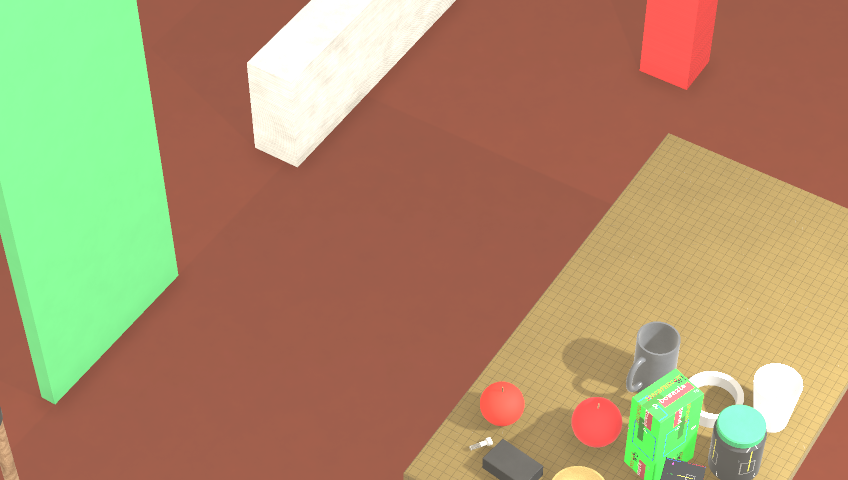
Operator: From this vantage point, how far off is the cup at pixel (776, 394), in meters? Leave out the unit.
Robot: 3.03
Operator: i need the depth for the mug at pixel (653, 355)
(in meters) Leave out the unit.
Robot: 2.98
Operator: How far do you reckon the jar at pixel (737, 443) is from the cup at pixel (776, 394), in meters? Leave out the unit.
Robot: 0.19
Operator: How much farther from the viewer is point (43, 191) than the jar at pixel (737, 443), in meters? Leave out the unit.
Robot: 0.93
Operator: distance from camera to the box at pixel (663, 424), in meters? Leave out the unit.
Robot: 2.83
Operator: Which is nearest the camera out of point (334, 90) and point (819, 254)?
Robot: point (819, 254)
